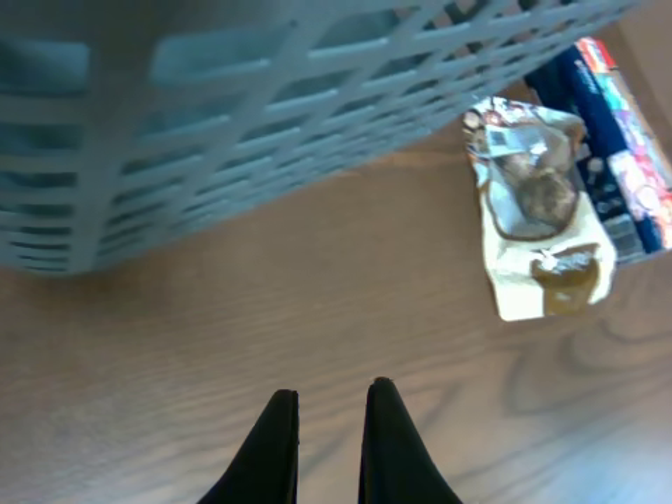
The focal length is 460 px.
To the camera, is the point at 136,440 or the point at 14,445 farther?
the point at 136,440

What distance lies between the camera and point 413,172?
0.410m

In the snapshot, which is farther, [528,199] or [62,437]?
[528,199]

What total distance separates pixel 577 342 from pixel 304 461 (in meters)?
0.308

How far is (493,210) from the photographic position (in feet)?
1.441

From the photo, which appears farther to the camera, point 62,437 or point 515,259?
point 515,259

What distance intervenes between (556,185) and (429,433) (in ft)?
0.847

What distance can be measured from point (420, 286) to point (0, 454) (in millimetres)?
290

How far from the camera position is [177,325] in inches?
10.30

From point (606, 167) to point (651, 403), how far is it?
0.247m

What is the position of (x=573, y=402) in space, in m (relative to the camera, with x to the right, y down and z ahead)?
(0.211, 0.135, 0.420)

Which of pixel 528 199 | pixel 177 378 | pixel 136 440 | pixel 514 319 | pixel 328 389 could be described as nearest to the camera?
pixel 136 440

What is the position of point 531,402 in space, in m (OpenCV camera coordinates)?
(0.163, 0.126, 0.392)

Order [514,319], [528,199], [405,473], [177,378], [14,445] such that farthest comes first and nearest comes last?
[528,199] → [514,319] → [177,378] → [14,445] → [405,473]

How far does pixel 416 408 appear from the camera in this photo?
1.085 ft

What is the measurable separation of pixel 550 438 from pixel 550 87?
0.380m

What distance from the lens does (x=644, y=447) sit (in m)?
0.452

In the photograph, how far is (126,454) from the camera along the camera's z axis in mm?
227

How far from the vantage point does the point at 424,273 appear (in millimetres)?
377

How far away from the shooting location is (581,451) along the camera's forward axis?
1.328ft

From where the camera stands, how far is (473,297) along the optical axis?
398mm

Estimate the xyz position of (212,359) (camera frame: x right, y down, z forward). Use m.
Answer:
(-0.074, 0.064, 0.266)

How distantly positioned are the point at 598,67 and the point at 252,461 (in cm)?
60.7
